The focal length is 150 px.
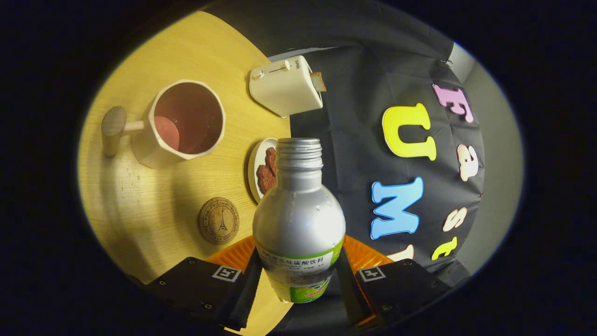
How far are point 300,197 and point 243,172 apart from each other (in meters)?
0.256

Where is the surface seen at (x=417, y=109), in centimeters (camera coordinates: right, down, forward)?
(56.3, -36.0, 51.7)

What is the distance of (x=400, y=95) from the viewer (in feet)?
1.734

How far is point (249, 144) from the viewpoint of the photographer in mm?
336

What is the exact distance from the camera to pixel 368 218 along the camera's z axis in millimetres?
617

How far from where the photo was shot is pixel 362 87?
568 mm

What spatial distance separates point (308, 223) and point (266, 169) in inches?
11.90

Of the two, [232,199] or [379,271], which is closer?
[379,271]

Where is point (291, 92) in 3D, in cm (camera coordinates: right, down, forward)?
(-2.5, -22.5, 31.8)

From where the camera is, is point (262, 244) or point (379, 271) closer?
point (379, 271)

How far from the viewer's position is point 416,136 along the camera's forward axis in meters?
0.539

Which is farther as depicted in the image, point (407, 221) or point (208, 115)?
point (407, 221)

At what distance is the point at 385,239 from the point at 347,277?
71.1 cm

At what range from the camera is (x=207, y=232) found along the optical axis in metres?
0.190

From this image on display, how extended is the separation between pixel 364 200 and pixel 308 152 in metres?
0.614

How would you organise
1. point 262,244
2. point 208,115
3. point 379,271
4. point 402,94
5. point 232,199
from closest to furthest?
point 379,271 < point 262,244 < point 208,115 < point 232,199 < point 402,94

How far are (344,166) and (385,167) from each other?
0.183 metres

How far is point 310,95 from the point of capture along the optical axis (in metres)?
0.341

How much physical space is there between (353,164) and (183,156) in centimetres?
60.9

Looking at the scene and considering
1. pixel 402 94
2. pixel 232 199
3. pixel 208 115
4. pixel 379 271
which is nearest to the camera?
pixel 379 271

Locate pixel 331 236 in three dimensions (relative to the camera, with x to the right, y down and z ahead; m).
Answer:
(0.018, 0.043, 0.085)

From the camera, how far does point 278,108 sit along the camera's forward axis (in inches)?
15.84

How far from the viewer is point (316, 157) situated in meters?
0.087
